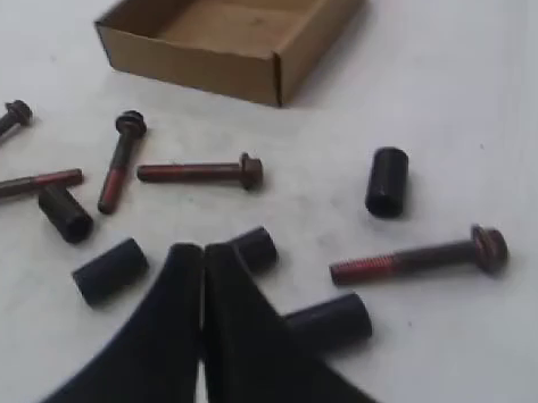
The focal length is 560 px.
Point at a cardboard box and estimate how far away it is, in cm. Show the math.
Pixel: (239, 16)
Opposite edges: (115, 6), (343, 25)
Apparent span = √((343 − 115)² + (25 − 6)²) = 229 px
Actual span ≈ 16.9 cm
Depth = focal length × actual span ÷ apparent span = 560 × 16.9 ÷ 229 = 41.3 cm
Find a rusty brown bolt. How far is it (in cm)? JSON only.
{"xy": [246, 171], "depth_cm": 30.5}
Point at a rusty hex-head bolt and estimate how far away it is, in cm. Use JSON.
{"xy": [130, 124], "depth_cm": 35.4}
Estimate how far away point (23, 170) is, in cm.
35.9
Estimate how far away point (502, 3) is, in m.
0.40
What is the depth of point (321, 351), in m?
0.23
